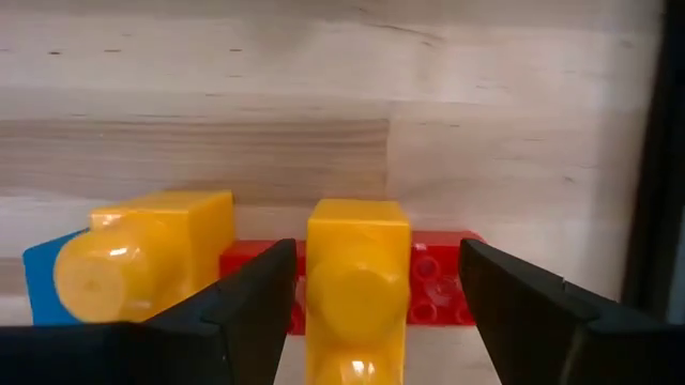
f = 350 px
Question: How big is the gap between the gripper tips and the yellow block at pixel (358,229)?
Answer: 1.3 cm.

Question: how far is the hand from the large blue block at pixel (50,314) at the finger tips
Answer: 11.5 cm.

